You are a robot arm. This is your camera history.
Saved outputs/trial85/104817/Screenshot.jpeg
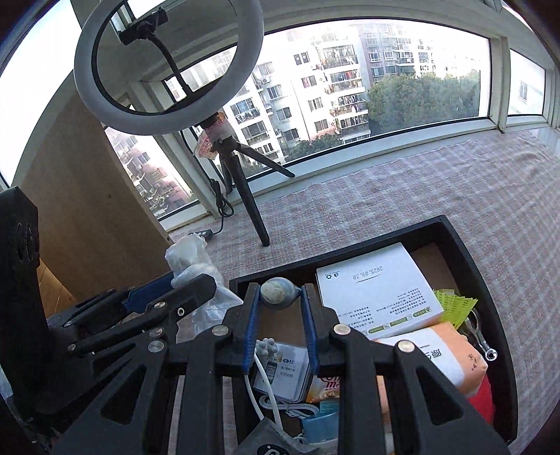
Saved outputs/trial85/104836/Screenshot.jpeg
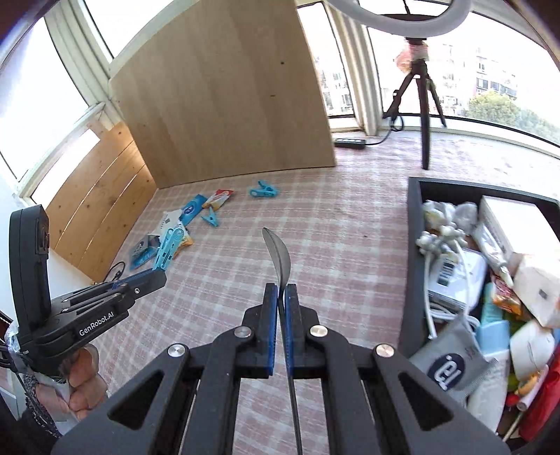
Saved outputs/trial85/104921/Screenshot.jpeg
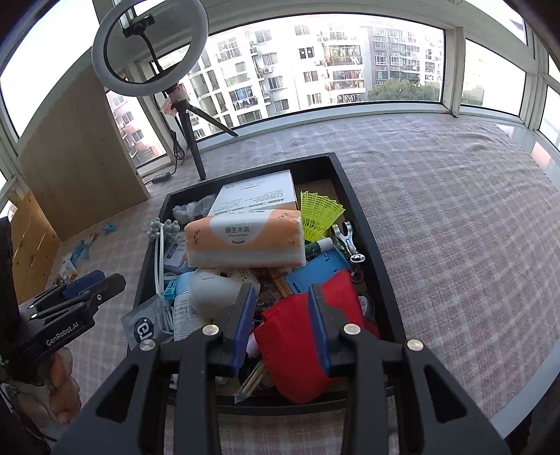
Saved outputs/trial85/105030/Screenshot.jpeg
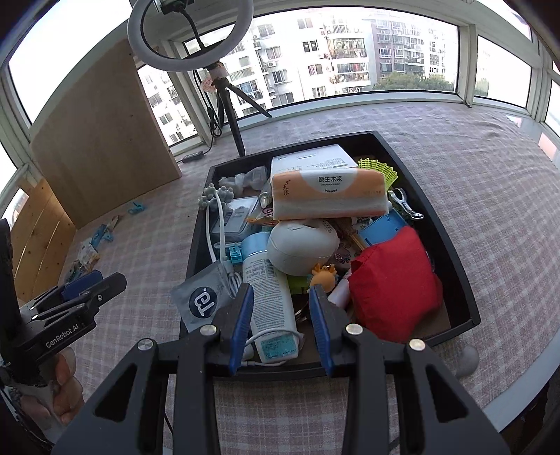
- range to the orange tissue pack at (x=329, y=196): 19 cm
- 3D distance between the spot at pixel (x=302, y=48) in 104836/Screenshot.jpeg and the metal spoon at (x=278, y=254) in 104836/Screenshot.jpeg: 33 cm
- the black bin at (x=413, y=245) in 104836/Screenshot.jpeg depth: 20 cm
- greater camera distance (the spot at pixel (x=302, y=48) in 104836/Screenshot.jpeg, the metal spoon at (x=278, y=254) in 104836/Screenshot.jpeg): The spot at pixel (x=302, y=48) in 104836/Screenshot.jpeg
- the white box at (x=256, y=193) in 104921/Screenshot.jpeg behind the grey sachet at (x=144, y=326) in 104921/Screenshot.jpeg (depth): 9 cm
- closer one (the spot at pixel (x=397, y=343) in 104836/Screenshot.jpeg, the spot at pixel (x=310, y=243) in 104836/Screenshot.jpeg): The spot at pixel (x=397, y=343) in 104836/Screenshot.jpeg
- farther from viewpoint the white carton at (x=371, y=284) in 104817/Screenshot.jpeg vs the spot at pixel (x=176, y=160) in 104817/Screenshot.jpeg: The spot at pixel (x=176, y=160) in 104817/Screenshot.jpeg
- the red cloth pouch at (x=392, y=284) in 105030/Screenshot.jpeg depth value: 17 cm
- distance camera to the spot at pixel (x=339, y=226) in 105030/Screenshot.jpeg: 24 cm
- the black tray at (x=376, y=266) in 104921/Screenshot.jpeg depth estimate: 21 cm
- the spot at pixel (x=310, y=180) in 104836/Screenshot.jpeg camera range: 38 cm
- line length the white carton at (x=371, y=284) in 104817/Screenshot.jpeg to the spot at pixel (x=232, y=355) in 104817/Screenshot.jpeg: 19 cm
